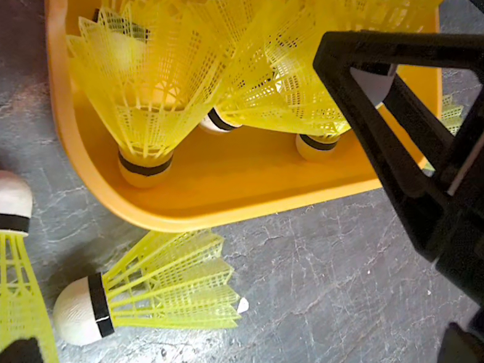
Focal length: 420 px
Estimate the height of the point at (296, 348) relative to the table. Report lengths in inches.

0.0

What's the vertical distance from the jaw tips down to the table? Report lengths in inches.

5.3

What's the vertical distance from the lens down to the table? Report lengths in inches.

8.3

